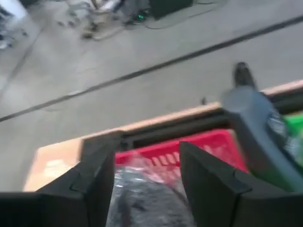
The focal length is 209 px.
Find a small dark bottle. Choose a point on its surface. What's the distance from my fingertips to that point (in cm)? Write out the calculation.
Where the fingertips would meet: at (150, 150), depth: about 11.0 cm
Small dark bottle: at (271, 142), depth: about 12.5 cm
Forward = object depth - fingertip depth = 12.5 - 11.0 = 1.5 cm
Right of the fingertips: about 7.5 cm
Down from the fingertips: about -0.2 cm
Distance = sqrt(forward^2 + right^2 + down^2) = sqrt(1.5^2 + 7.5^2 + (-0.2)^2) = 7.7 cm
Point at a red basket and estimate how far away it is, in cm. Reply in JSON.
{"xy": [163, 150], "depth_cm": 19.2}
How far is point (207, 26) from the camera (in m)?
2.023
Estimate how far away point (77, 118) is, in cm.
186.3
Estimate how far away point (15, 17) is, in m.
4.498
